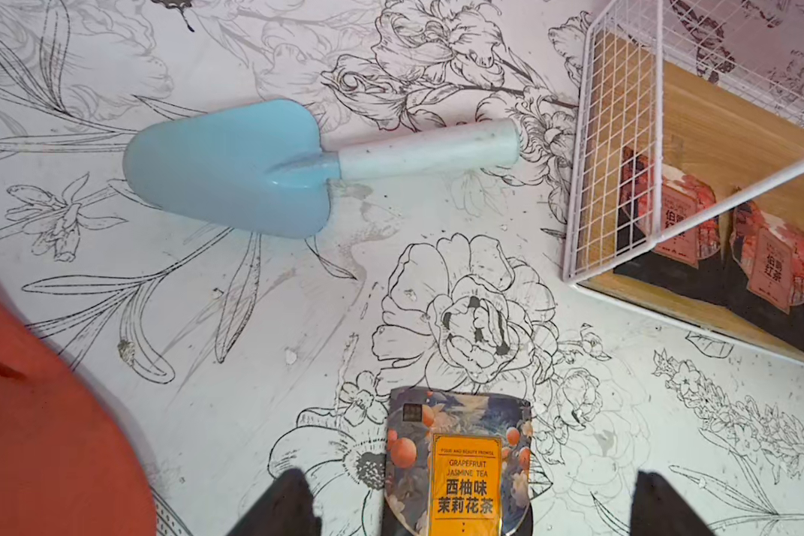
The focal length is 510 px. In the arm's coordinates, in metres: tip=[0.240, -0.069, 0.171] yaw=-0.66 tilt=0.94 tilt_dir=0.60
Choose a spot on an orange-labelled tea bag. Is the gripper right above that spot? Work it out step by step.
Orange-labelled tea bag: at (456, 498)
Where the gripper would land: (342, 469)
Error right in the picture ≈ 0.053 m
Error up in the picture ≈ -0.012 m
Picture right, in the arm's axes = (cos(yaw), sin(yaw)) = (cos(-0.66), sin(-0.66)) = (0.790, -0.613)
Picture up, in the arm's axes = (-sin(yaw), cos(yaw)) = (0.613, 0.790)
Move = error right × picture right + error up × picture up = 0.053 × (0.790, -0.613) + (-0.012) × (0.613, 0.790) = (0.035, -0.042) m
Target = tip + move = (0.240, -0.069) + (0.035, -0.042) = (0.275, -0.111) m
Distance to move = √(0.035² + (-0.042)²) = 0.055 m
Lined up (within 0.02 m)? 0.055 ≥ 0.02, so no
